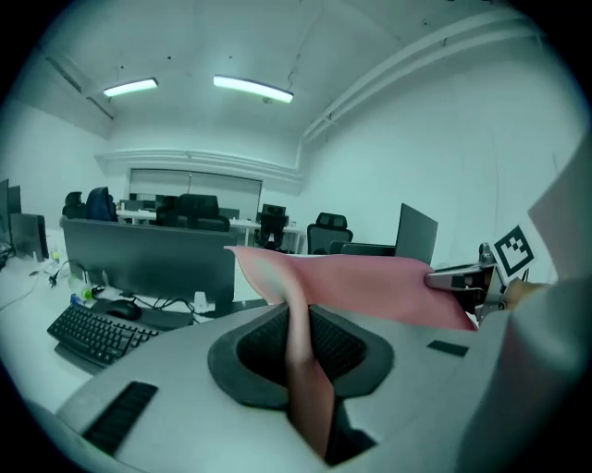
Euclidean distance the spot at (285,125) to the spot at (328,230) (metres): 3.06
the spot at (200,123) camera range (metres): 2.25
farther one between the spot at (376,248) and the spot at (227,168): spot at (227,168)
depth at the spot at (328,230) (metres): 1.57
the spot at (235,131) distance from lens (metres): 2.60
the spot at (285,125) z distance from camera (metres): 2.91
